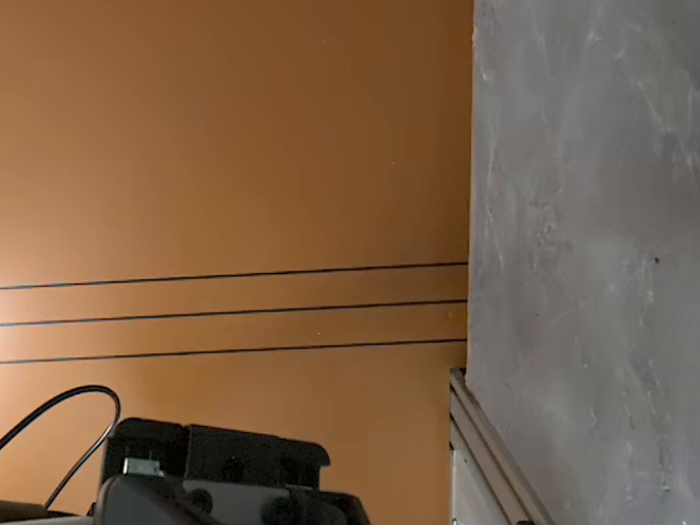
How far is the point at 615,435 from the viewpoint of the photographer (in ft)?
1.278

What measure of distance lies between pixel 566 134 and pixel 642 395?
0.147 meters

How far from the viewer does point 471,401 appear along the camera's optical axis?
2.153 feet

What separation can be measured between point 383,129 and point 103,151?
0.257 metres

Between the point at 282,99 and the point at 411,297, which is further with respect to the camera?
the point at 411,297

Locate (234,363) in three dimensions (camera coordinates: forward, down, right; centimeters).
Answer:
(69.3, 9.3, -11.9)

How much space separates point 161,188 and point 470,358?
31.6cm

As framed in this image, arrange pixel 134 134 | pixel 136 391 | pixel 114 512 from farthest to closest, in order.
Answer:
1. pixel 136 391
2. pixel 134 134
3. pixel 114 512

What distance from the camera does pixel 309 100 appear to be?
0.643 meters

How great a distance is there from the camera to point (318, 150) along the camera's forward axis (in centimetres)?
65.4

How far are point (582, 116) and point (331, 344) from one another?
356mm

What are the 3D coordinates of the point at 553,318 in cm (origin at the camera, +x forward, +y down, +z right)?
(46.6, 3.3, 12.2)

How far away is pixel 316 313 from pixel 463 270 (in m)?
0.144

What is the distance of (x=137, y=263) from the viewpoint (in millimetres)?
659

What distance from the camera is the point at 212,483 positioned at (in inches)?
6.78

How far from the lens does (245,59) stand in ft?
2.061

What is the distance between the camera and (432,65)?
0.649 meters

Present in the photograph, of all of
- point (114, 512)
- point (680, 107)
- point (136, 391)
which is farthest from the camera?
point (136, 391)

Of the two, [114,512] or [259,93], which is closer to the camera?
[114,512]

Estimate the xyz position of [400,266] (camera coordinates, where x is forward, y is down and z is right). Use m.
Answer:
(0.689, 0.003, 0.041)

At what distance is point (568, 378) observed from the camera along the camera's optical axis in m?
0.447

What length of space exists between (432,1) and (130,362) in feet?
1.384

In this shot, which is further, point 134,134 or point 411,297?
point 411,297
